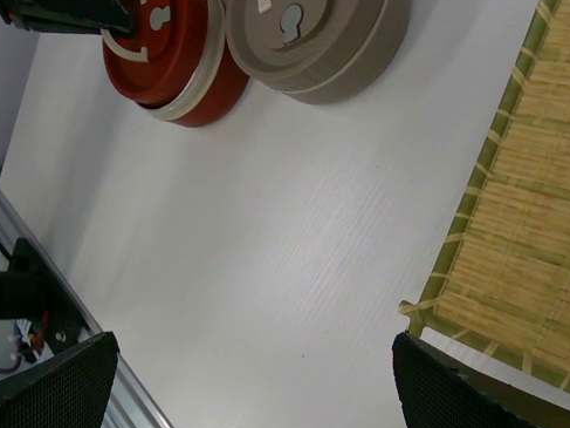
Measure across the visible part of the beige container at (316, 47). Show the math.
Actual span ≈ 11.4 cm
Opposite edges: (231, 48), (397, 48)
Span in pixels = 397 - 231 = 166 px
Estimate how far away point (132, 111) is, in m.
0.501
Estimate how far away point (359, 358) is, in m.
0.327
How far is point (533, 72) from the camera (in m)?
0.251
